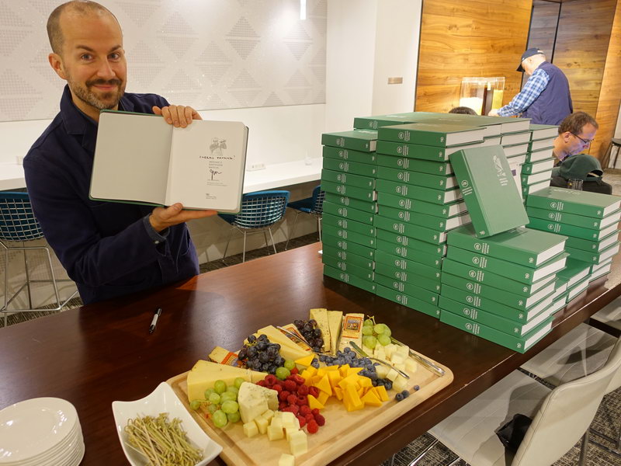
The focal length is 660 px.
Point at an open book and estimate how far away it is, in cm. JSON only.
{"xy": [169, 161], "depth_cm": 137.2}
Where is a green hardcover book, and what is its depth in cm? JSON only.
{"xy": [510, 244], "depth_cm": 133.3}
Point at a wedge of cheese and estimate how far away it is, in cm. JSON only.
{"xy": [213, 374], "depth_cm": 117.4}
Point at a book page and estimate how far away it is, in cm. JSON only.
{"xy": [131, 158], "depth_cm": 136.6}
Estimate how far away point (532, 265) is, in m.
1.289
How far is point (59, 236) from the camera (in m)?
1.471
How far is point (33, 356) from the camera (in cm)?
131.3
